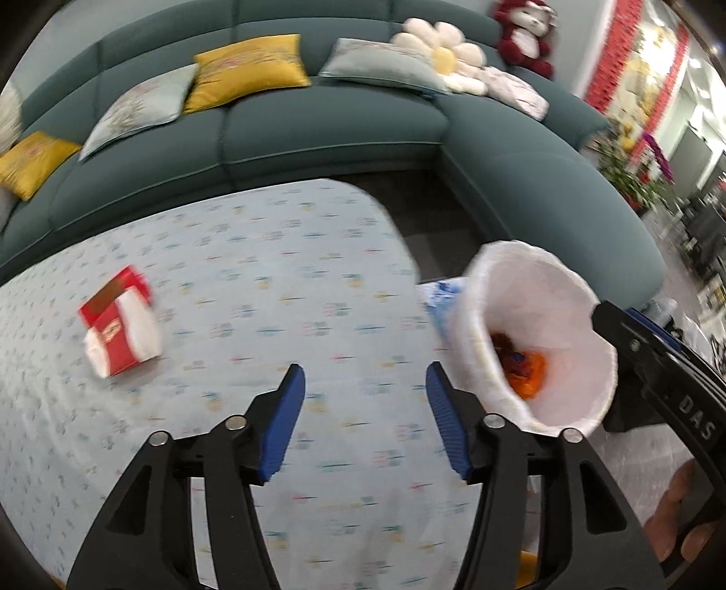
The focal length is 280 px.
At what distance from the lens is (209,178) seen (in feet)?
2.152

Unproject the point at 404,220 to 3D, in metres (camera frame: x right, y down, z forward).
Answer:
(0.149, -0.275, 1.006)

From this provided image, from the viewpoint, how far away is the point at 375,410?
0.229 meters

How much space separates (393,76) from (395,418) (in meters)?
0.951

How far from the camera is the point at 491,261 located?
0.968 feet

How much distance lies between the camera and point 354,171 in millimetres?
835

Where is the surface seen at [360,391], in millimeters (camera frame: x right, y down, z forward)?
(-3, 86, 237)

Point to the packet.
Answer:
[120, 322]

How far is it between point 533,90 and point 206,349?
1672mm

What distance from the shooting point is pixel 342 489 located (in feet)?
0.617

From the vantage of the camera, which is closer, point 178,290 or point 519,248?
point 178,290

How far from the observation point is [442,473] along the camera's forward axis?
0.658ft

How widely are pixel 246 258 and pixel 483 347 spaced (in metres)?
0.270

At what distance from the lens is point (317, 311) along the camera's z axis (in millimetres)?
275

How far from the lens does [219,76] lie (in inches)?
24.39

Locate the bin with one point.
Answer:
(534, 336)

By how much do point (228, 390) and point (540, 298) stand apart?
43.1 cm

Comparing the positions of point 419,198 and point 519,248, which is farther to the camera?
point 419,198

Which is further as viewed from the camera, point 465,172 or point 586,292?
point 465,172
